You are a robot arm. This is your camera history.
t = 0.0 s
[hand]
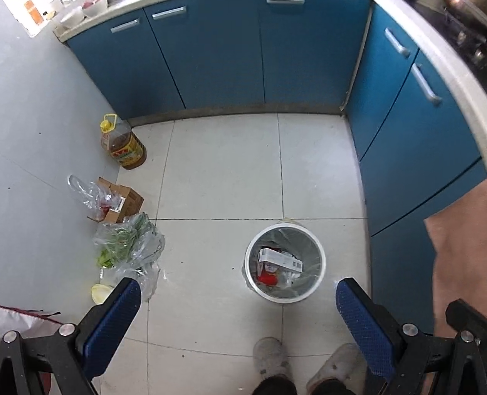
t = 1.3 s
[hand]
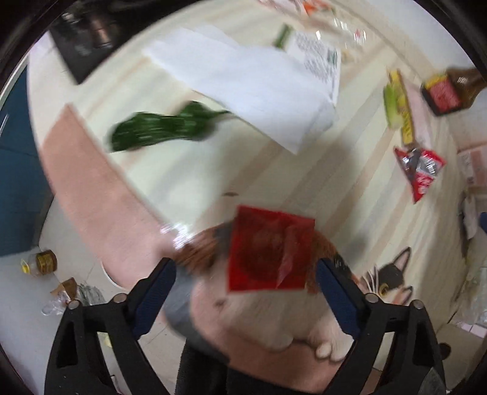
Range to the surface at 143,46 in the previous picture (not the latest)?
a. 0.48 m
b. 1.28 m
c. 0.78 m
c.
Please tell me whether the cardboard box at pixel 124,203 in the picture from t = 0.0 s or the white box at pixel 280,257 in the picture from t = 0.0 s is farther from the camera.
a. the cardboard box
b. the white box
a.
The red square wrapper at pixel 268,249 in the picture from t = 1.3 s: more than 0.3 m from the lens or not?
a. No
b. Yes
a.
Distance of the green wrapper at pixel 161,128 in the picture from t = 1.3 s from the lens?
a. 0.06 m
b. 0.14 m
b.
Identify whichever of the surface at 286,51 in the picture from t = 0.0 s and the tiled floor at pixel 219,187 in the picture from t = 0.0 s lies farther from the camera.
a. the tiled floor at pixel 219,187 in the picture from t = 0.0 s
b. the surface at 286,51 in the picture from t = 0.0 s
a.
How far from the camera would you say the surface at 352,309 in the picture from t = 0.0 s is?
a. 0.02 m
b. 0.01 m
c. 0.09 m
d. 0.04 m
c.
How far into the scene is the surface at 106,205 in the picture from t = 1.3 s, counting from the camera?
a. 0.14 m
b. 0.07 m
a.
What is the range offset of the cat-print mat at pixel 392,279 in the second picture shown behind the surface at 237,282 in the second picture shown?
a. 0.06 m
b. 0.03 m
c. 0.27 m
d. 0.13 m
b.
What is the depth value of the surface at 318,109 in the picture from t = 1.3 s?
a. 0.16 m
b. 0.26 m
a.
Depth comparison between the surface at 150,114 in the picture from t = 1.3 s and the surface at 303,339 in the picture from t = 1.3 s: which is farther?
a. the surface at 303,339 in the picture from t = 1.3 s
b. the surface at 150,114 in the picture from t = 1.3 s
a.
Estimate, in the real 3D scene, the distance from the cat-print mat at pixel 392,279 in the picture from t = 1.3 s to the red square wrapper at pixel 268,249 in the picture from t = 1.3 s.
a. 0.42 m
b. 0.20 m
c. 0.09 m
b.
